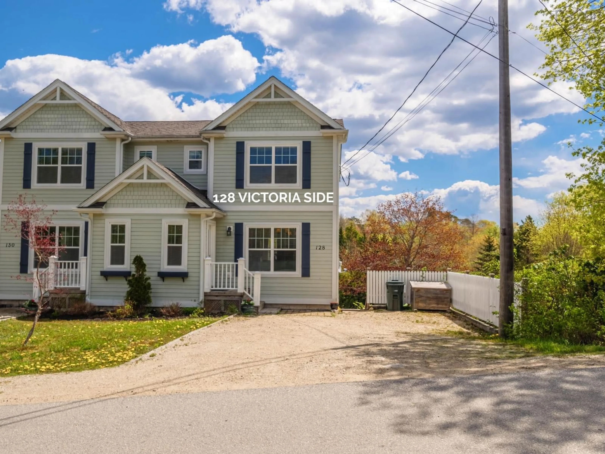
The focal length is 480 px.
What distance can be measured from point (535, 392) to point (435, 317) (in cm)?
1005

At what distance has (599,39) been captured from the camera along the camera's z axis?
36.5 ft

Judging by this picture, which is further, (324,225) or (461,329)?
(324,225)

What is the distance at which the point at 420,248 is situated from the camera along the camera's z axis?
25187 millimetres

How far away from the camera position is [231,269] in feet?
54.2

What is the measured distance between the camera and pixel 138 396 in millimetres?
6309

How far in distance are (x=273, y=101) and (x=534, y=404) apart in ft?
46.6

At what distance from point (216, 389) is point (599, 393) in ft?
15.8

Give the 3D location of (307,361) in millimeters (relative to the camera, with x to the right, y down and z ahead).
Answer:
(83, 2284, 8242)

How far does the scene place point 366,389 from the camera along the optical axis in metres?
6.25

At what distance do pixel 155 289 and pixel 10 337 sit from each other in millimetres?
5501

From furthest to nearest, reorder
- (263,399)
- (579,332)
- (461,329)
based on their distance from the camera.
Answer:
(461,329), (579,332), (263,399)

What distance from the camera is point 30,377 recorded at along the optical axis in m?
7.58

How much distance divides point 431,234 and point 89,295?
1713cm

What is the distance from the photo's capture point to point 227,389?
257 inches

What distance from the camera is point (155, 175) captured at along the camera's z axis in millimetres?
16032

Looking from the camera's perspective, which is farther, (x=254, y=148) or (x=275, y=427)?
(x=254, y=148)

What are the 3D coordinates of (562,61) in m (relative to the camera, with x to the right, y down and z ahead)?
(6.29, -3.99, 11.68)

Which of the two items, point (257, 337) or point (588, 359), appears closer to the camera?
point (588, 359)

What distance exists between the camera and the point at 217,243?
1745 cm

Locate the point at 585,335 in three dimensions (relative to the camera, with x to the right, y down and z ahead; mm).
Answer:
(5575, 2134, 9515)

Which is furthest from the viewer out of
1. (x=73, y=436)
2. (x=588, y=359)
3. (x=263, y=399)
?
(x=588, y=359)

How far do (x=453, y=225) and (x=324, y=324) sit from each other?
56.6ft
